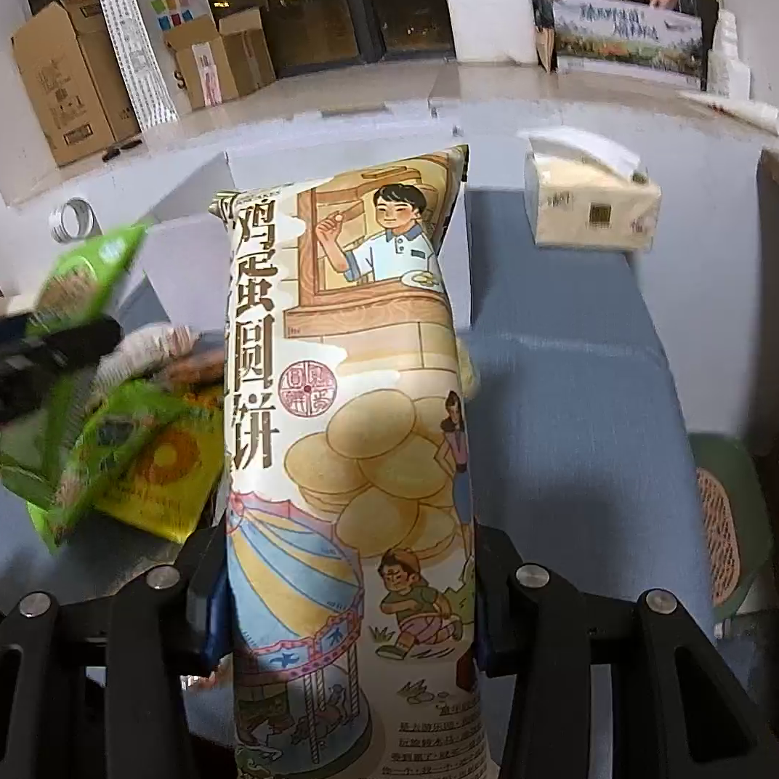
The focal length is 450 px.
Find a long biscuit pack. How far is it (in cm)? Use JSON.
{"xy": [349, 515], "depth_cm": 7.8}
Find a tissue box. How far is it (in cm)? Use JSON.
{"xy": [579, 203], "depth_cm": 36.5}
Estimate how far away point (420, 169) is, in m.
0.096
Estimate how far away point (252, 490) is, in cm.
8.1
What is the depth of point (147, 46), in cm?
66.9
